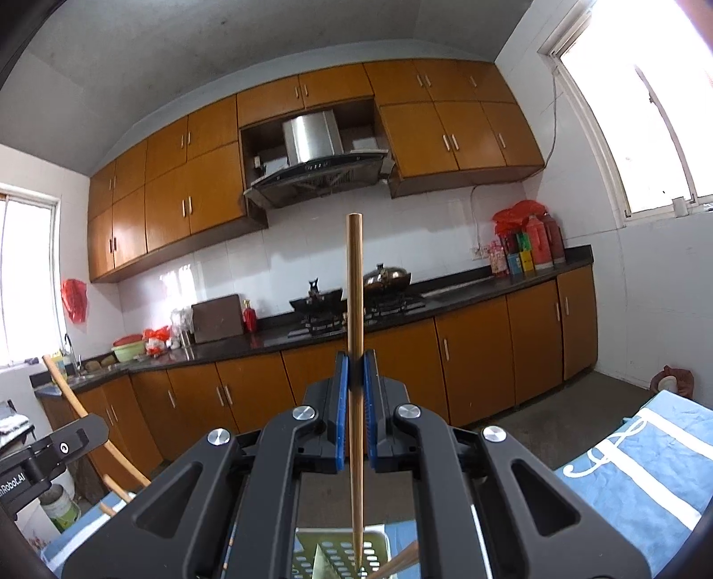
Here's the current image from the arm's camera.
* **point 254,283 depth from viewpoint (metres):** 1.9
* **closer to camera (point 519,363 vs point 247,168):** point 519,363
* **lens-to-point 268,165 distance (metres):** 1.9
* **Euclidean point 268,165–point 254,283 (metres):** 0.9
* **point 198,450 → point 519,363 length (metres):** 1.6
